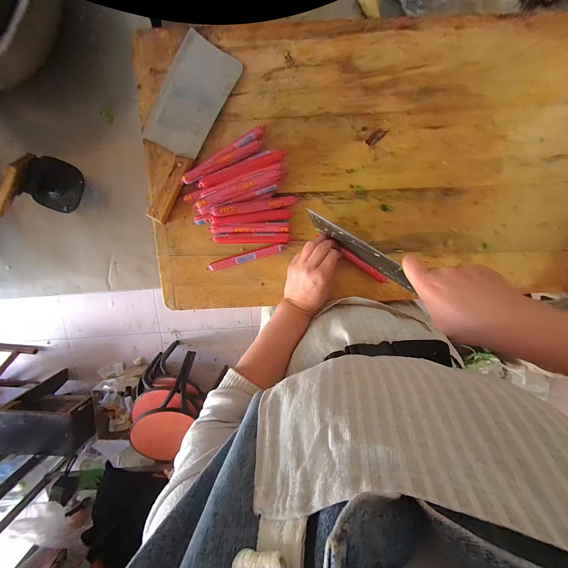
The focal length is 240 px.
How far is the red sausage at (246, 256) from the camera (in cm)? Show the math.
Opposite edges: (207, 268), (285, 246)
Real size ≈ 14.0 cm
Size in pixels = √((285 − 207)² + (268 − 246)²) = 81 px
Depth = focal length × real size / size in pixels = 240 × 14.0 / 81 = 41.5 cm
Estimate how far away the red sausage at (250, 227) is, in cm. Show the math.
Opposite edges: (209, 228), (290, 227)
Real size ≈ 13.7 cm
Size in pixels = √((290 − 209)² + (228 − 227)²) = 81 px
Depth = focal length × real size / size in pixels = 240 × 13.7 / 81 = 40.6 cm
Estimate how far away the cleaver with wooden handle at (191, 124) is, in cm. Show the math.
Opposite edges: (230, 55), (148, 216)
Real size ≈ 28.7 cm
Size in pixels = √((230 − 148)² + (216 − 55)²) = 181 px
Depth = focal length × real size / size in pixels = 240 × 28.7 / 181 = 38.1 cm
